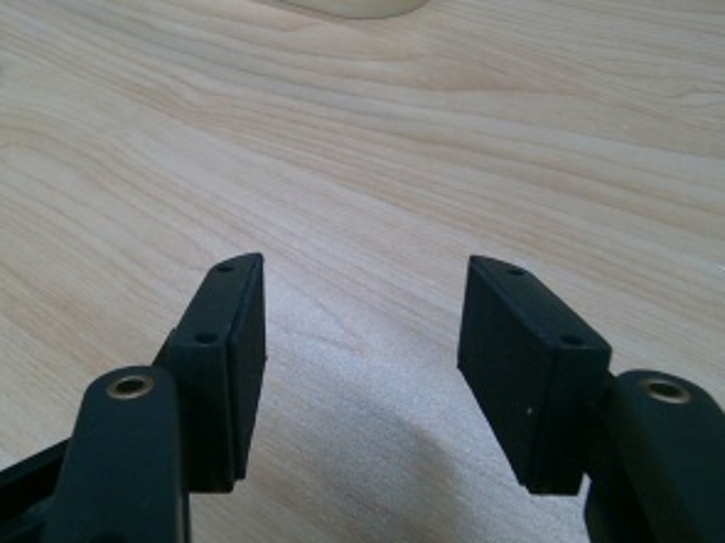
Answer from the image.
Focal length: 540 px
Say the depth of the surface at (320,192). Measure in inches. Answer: The depth is 6.7 inches.
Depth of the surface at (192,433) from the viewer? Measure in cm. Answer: 7.4 centimetres, roughly.
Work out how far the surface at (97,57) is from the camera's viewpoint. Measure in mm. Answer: Looks like 217 millimetres.
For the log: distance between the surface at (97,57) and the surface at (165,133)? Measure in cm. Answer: Roughly 6.5 centimetres in a straight line.
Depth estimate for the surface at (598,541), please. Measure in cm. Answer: 7.1 centimetres from the camera.
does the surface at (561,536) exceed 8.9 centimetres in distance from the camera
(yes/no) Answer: Yes.
